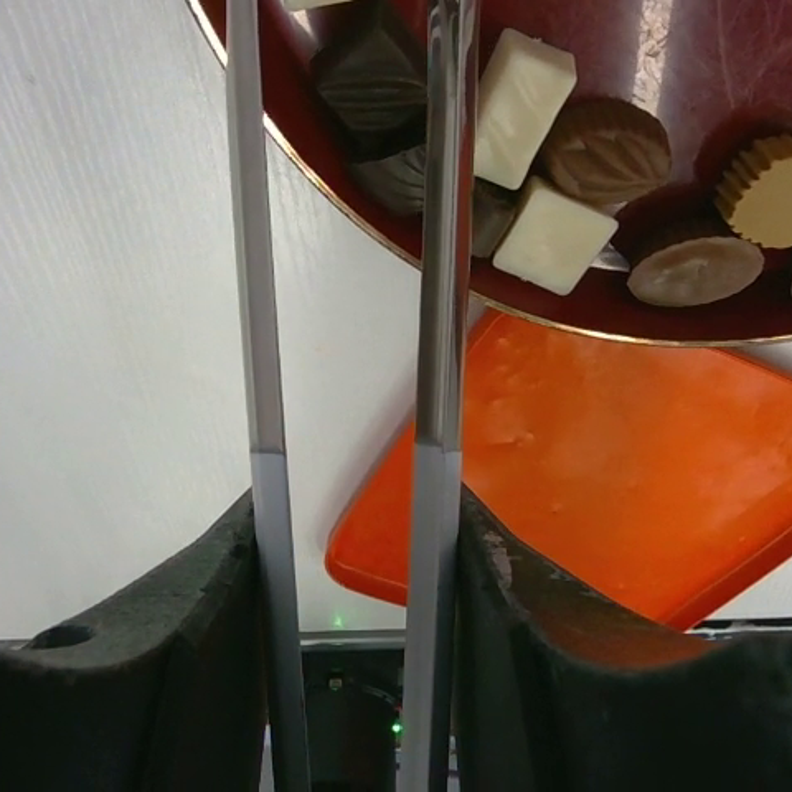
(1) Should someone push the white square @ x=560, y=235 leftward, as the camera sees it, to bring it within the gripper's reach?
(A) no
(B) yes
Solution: (B)
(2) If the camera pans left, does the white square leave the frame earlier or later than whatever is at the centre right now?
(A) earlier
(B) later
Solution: (A)
